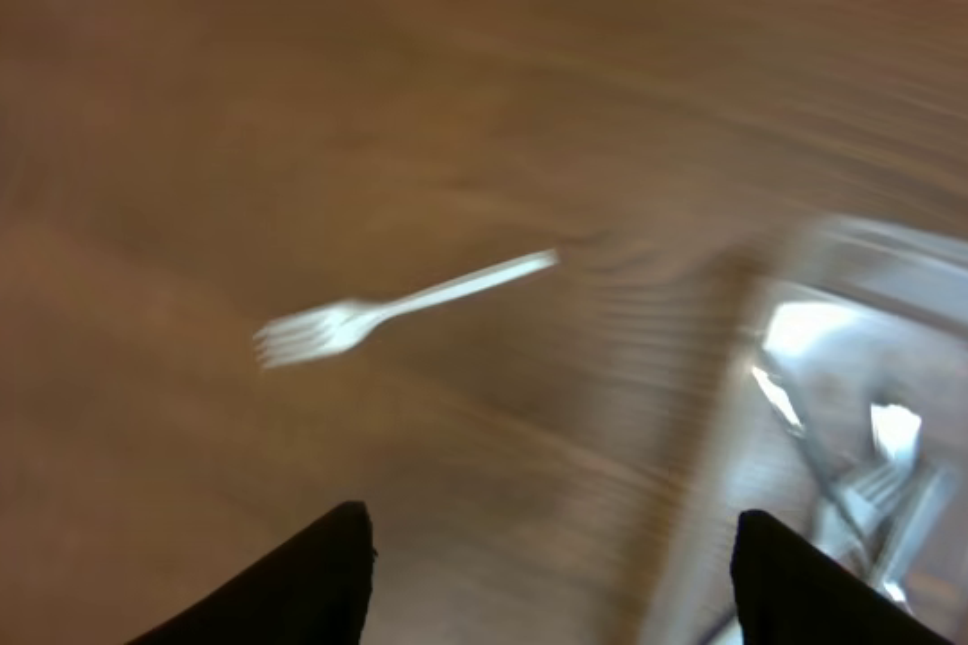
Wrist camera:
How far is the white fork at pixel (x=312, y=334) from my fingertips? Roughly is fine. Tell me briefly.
Close to 296 mm.

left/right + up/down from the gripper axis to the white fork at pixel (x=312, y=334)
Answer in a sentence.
It's 146 mm to the left and 87 mm down in the gripper's frame.

